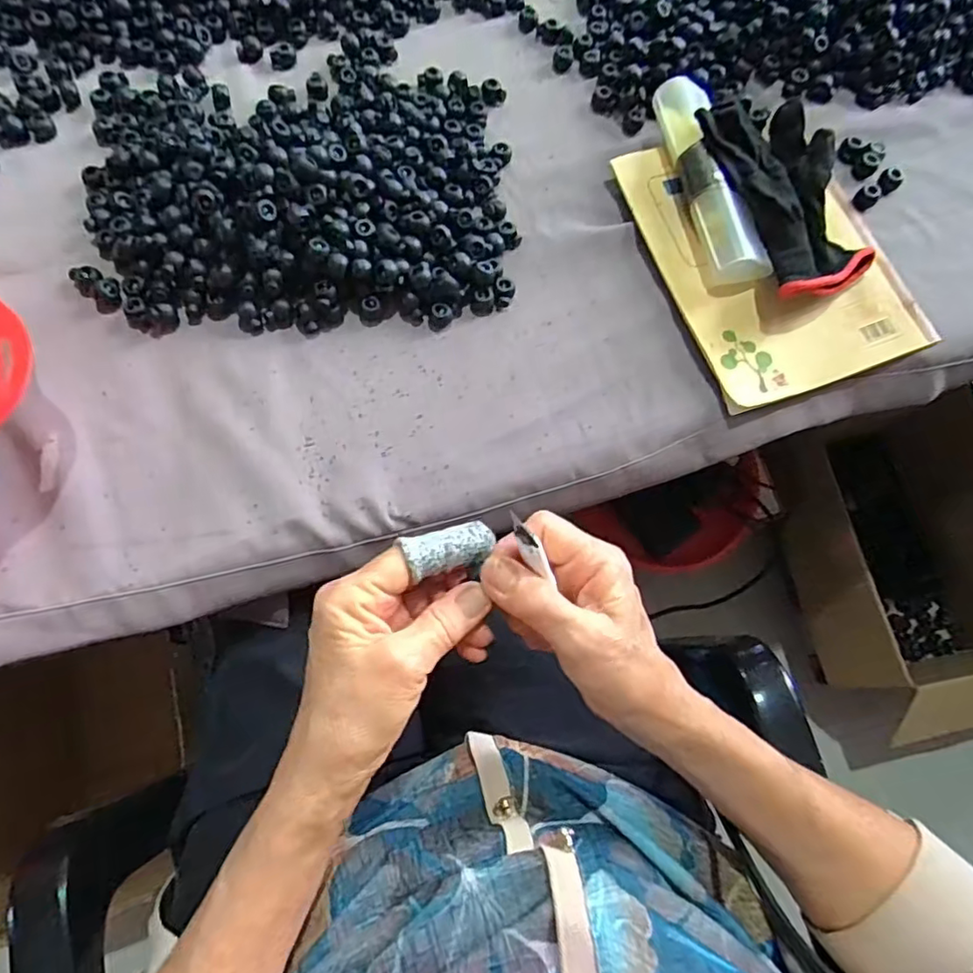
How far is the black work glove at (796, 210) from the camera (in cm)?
40.1
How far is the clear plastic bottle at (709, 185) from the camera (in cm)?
41.1
